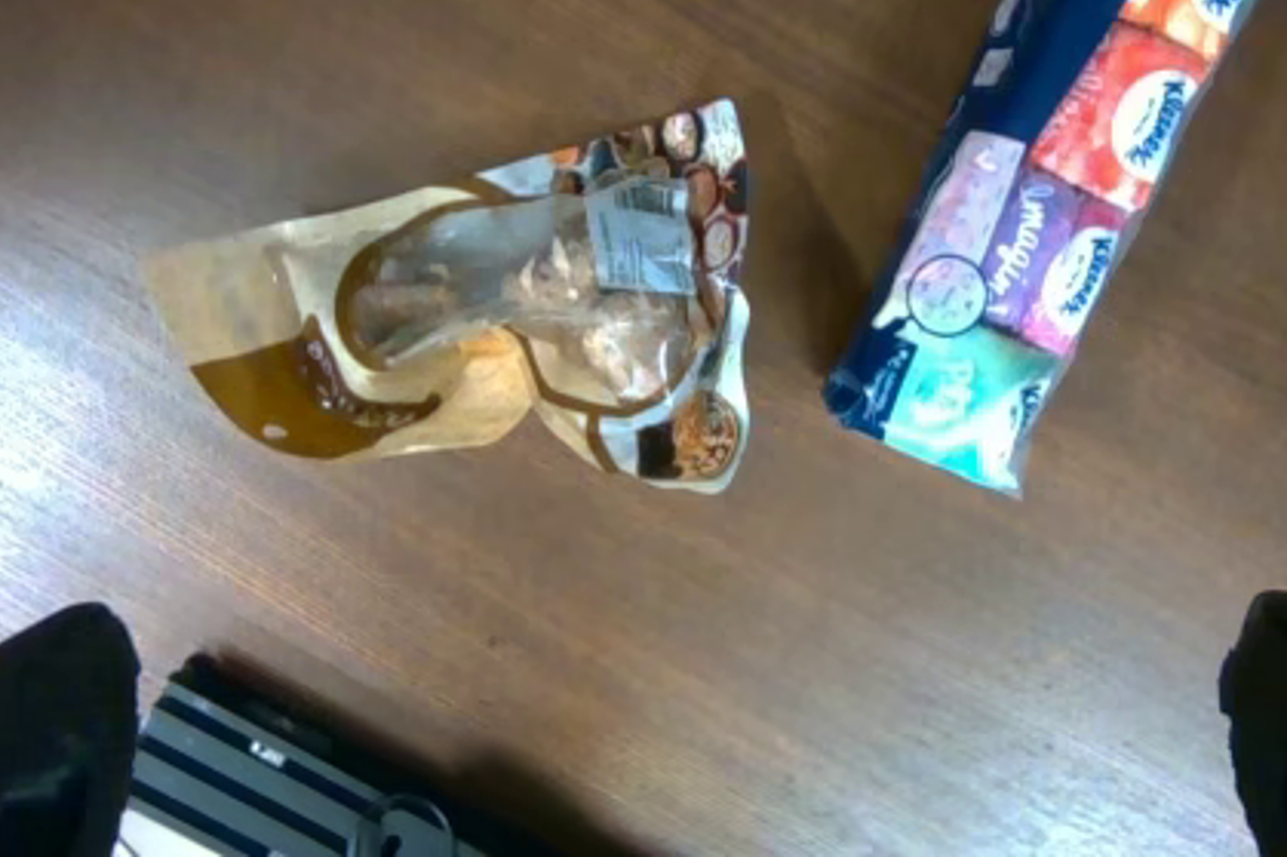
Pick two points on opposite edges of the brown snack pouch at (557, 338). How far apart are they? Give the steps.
True size ≈ 17.7 cm
Edges: (236, 426), (737, 290)
Size in the image = √((737 − 236)² + (426 − 290)²) = 519 px
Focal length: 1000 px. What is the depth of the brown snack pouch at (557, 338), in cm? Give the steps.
Depth = focal length × true size ÷ size in the image = 1000 × 17.7 ÷ 519 = 34.1 cm
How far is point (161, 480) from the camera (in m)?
0.41
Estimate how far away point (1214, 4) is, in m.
0.32
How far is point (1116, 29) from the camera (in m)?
0.32
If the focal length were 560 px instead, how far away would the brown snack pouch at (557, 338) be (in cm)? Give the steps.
Depth = focal length × true size ÷ size in the image = 560 × 17.7 ÷ 519 = 19.1 cm
